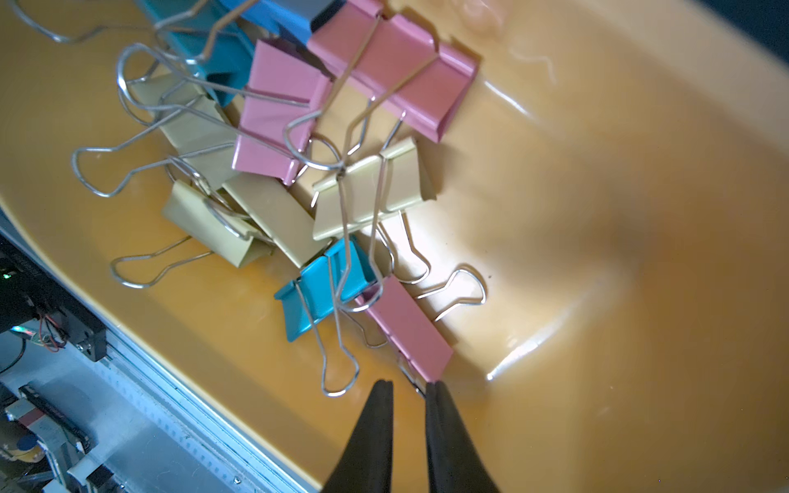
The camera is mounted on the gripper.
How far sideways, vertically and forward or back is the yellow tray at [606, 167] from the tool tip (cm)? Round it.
right 7 centimeters, then up 7 centimeters, then forward 3 centimeters

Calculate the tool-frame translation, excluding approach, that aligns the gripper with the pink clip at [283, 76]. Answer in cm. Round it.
left 5 centimeters, then up 9 centimeters

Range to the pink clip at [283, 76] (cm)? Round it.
11 centimeters

